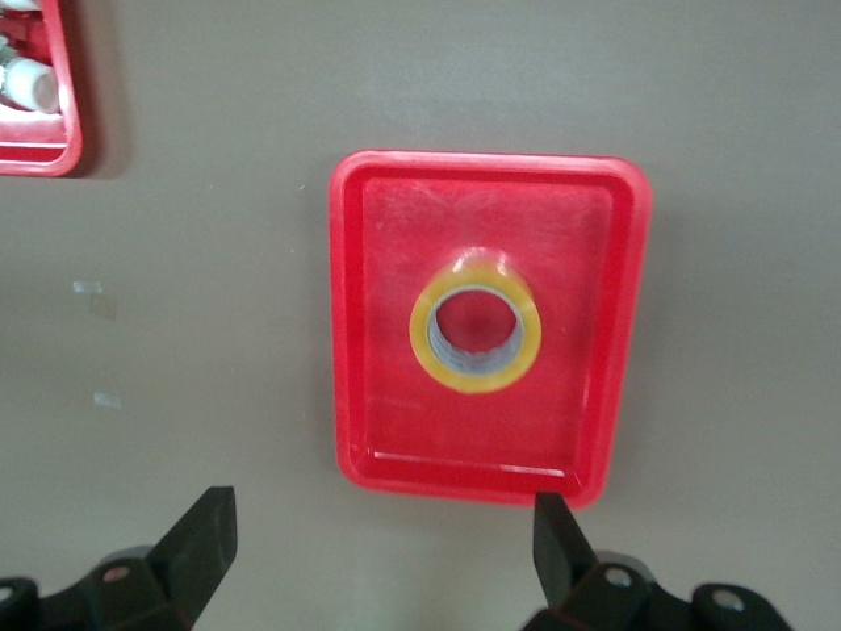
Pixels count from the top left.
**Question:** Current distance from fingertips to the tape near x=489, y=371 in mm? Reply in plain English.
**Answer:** That's about 291 millimetres.

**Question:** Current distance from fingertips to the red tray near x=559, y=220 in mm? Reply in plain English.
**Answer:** That's about 338 millimetres.

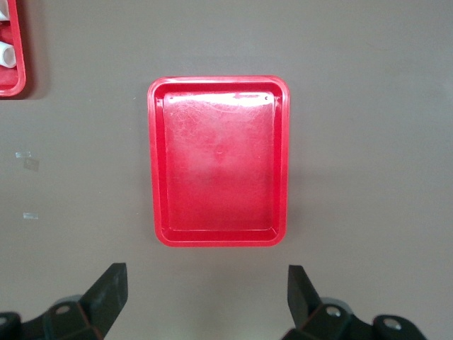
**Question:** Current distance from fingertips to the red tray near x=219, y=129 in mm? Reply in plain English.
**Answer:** That's about 406 millimetres.

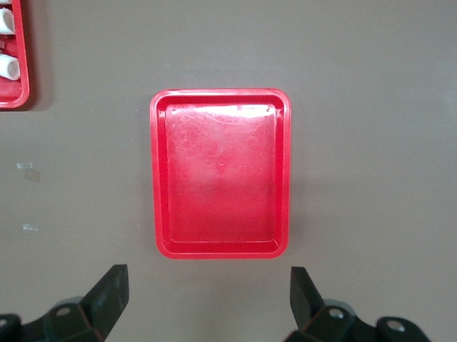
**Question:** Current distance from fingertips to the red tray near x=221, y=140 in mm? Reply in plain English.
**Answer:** That's about 405 millimetres.

